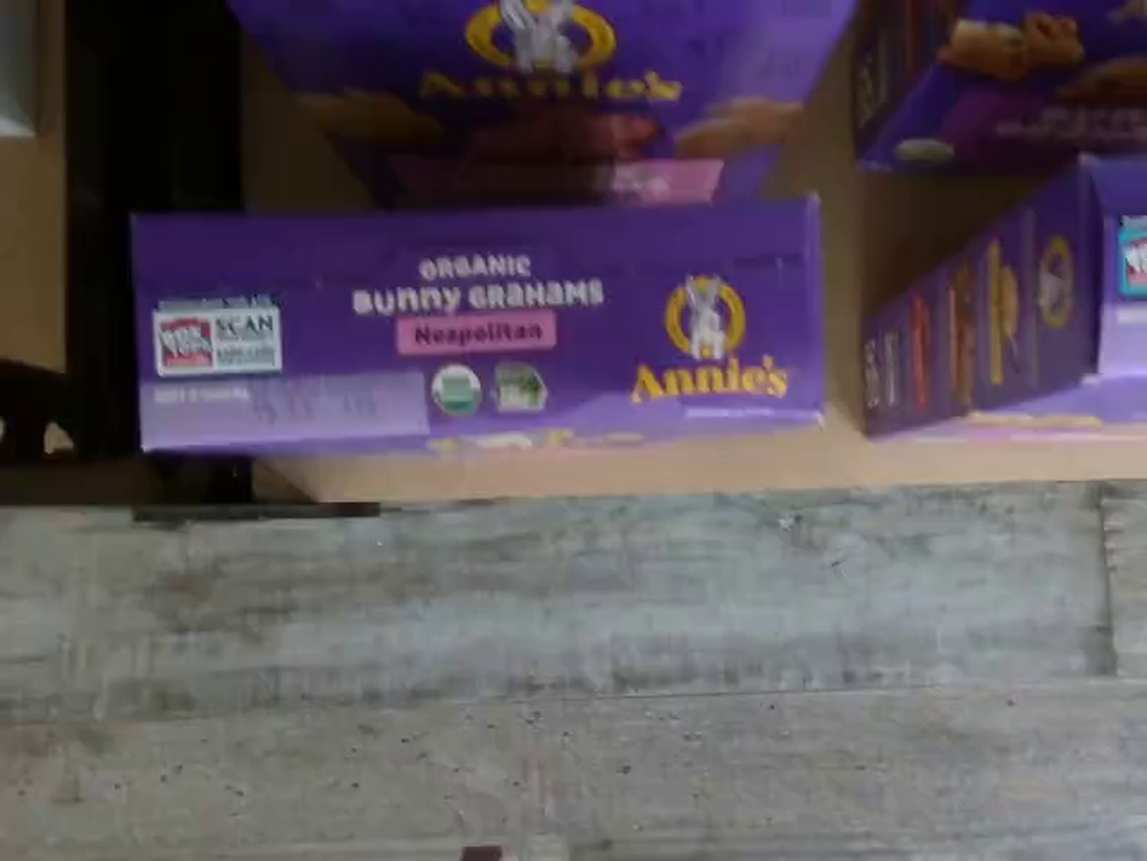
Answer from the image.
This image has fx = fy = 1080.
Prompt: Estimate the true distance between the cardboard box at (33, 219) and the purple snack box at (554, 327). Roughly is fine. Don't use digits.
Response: Thirty centimetres.

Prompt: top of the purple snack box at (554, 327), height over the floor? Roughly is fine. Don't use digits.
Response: Twenty-eight centimetres.

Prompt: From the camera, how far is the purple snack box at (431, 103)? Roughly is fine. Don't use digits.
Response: Twenty-nine centimetres.

